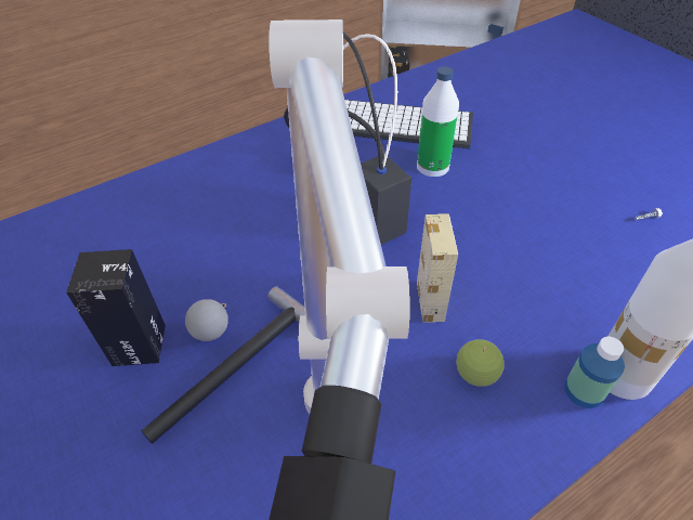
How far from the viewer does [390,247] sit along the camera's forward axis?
102.8 cm

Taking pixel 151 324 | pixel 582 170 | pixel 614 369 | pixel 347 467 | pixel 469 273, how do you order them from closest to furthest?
1. pixel 347 467
2. pixel 614 369
3. pixel 151 324
4. pixel 469 273
5. pixel 582 170

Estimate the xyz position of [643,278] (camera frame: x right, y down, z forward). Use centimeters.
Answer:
(38.0, 2.4, 70.5)

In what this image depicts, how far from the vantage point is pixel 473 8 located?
2.230 meters

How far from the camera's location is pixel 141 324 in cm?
79.6

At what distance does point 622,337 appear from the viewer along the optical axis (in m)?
0.757

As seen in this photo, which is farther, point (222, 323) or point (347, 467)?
point (222, 323)

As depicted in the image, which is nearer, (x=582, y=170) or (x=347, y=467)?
(x=347, y=467)

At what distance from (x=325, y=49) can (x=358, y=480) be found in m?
0.324

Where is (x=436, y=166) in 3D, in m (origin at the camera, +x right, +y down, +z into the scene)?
(0.188, -0.194, 1.144)

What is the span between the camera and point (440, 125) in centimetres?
107.0

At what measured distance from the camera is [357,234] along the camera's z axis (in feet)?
1.341

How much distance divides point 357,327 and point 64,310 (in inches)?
29.12

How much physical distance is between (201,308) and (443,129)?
57.4 centimetres

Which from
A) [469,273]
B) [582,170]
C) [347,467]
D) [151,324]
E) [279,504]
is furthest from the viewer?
[582,170]

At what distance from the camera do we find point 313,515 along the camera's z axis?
1.074 feet

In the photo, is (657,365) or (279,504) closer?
(279,504)

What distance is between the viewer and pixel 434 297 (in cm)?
86.3

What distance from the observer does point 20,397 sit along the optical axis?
0.831m

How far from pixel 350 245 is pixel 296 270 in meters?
0.595

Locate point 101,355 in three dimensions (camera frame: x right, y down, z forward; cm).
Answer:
(-39.1, 15.3, 87.8)

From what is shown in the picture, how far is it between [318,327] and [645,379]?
0.476m

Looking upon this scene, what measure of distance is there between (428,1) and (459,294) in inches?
66.92
